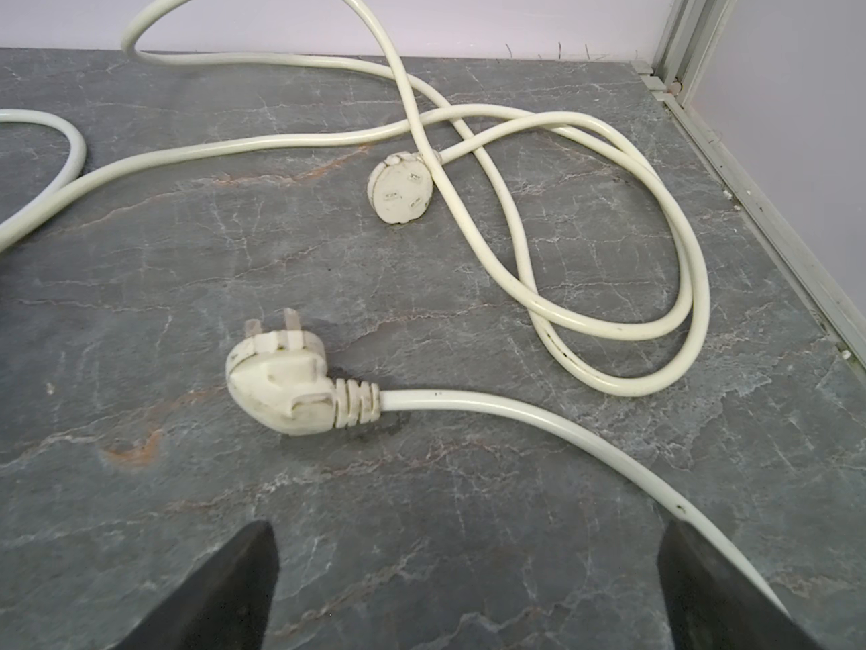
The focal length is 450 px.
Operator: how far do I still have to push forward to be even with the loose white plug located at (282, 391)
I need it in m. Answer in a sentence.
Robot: Along where the gripper points, the separation between its tips and the loose white plug located at (282, 391) is 0.064 m.
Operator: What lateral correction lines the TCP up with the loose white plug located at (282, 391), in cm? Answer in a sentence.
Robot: Lining my fingers up with the loose white plug located at (282, 391) takes a sideways move of 6.2 cm to the left.
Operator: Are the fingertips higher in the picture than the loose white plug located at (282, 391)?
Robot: No.
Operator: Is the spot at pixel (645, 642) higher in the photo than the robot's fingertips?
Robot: No.
